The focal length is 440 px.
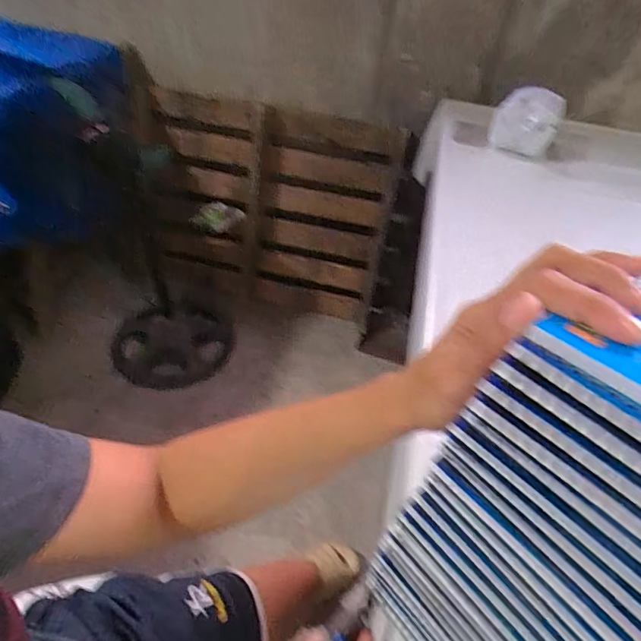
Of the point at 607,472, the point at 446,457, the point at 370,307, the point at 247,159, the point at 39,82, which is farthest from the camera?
the point at 370,307

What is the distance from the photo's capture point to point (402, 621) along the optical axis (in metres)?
0.316

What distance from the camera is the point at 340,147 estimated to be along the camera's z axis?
1430 millimetres

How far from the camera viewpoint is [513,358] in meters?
0.170

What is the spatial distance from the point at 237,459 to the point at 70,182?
1182 millimetres

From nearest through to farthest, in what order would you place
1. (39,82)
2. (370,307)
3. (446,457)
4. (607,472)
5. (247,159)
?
(607,472) → (446,457) → (39,82) → (247,159) → (370,307)

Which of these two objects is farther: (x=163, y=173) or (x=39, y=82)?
(x=163, y=173)

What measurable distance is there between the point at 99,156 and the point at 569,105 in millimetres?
1324

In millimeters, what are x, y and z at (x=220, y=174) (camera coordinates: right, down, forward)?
(-348, -509, 1529)

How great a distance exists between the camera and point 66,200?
1.248 meters

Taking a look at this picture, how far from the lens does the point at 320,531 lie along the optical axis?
3.696 ft

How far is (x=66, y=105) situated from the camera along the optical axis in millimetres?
1062

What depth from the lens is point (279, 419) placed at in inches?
12.02

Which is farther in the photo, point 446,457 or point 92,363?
point 92,363

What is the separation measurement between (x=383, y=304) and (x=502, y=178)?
655 mm

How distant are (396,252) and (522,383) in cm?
147.8

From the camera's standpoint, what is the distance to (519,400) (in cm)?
17.3

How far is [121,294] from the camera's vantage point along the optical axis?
1524 mm

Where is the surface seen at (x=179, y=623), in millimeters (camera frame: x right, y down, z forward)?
(-140, 301, 435)

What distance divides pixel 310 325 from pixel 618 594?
5.091 feet

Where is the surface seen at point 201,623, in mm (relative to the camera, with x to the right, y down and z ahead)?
(-121, 308, 447)

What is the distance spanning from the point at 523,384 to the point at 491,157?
3.407 feet
